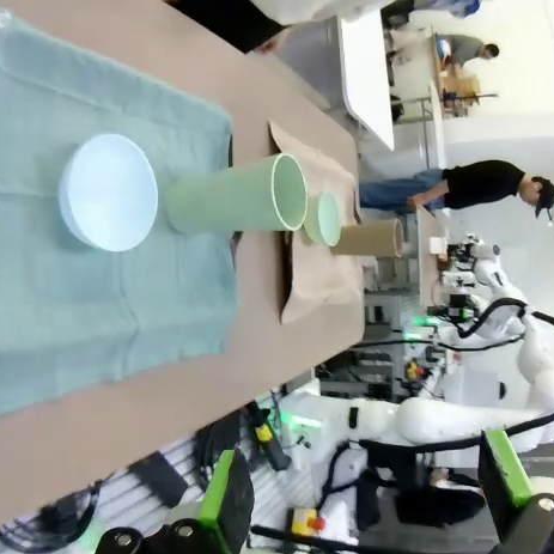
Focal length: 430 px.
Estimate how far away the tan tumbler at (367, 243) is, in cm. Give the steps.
Real span ≈ 7.3 cm
Edge pixels: (367, 224), (367, 255)
Apparent span = 255 - 224 = 31 px
Depth = focal length * real span / apparent span = 430 * 7.3 / 31 = 101.3 cm
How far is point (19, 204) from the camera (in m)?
0.32
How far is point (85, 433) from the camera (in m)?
0.43
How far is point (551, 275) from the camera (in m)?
4.42
